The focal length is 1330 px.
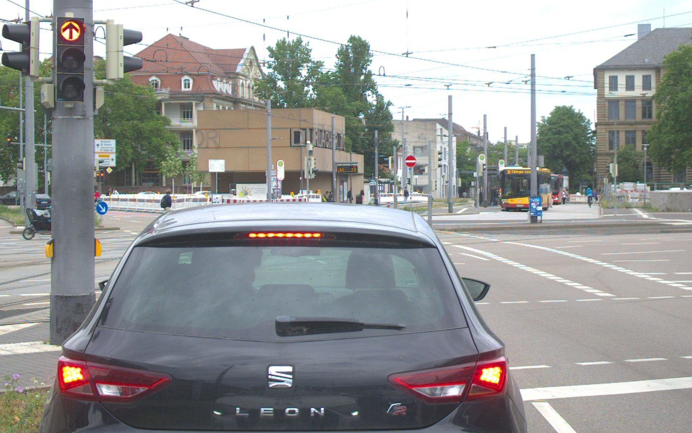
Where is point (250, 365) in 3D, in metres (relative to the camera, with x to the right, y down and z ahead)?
(-0.31, 0.47, 4.27)

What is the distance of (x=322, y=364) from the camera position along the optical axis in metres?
4.21

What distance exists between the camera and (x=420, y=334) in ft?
14.5

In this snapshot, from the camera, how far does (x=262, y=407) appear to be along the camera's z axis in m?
4.21

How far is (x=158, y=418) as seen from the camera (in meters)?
4.22

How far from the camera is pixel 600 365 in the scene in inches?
474

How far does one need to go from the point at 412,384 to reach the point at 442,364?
125 millimetres

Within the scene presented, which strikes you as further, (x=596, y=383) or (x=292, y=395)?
(x=596, y=383)

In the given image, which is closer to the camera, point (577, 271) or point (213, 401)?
point (213, 401)

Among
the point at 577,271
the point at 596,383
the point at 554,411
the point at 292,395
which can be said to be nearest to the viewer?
the point at 292,395

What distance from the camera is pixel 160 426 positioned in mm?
4205

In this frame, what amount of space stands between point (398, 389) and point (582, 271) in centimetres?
2206

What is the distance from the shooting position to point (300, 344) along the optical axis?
4276mm

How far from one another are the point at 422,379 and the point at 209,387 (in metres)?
0.68

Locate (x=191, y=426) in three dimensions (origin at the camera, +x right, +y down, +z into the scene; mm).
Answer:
(-489, 660, 4213)

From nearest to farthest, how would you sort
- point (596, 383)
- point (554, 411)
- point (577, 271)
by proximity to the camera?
point (554, 411) < point (596, 383) < point (577, 271)

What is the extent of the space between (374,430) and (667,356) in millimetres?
9089

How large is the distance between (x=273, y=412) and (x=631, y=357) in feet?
29.4

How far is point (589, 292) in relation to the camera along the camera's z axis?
21.3 m

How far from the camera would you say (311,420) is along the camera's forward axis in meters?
4.22

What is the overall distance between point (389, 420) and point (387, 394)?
103 mm

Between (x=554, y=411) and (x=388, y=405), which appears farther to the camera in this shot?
(x=554, y=411)

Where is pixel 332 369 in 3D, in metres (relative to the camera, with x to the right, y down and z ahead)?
(-0.04, 0.48, 4.23)
